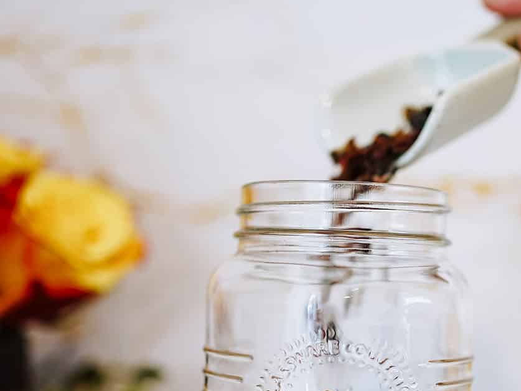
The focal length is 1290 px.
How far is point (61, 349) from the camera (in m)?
0.67
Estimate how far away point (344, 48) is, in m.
0.61
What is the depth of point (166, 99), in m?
0.64
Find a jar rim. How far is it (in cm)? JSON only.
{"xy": [343, 194], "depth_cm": 42.3}
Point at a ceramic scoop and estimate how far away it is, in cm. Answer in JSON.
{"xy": [432, 85], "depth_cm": 50.9}
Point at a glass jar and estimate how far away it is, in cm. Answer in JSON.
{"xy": [337, 386], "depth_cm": 43.1}
